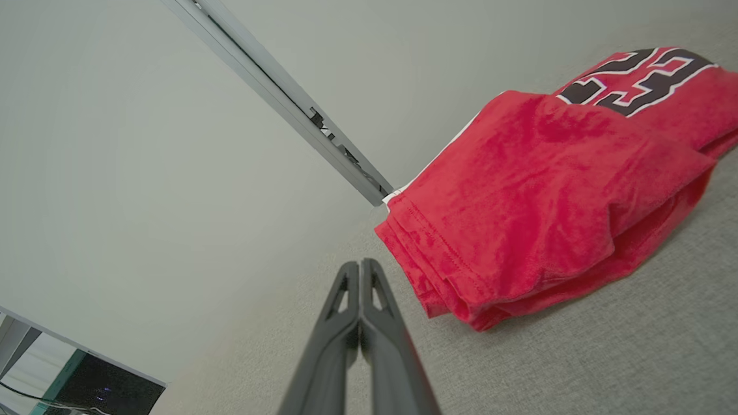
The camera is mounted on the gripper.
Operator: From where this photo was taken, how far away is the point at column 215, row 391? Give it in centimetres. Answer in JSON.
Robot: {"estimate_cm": 41.6}
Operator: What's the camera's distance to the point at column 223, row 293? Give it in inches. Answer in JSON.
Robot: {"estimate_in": 34.5}
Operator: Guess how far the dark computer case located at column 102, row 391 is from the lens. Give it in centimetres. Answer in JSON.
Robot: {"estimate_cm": 135.9}
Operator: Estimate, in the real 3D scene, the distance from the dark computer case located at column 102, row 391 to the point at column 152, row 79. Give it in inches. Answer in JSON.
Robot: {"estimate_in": 62.2}
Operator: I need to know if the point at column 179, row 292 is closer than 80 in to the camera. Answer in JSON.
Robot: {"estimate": true}
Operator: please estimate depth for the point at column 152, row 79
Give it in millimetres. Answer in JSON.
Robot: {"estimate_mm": 632}
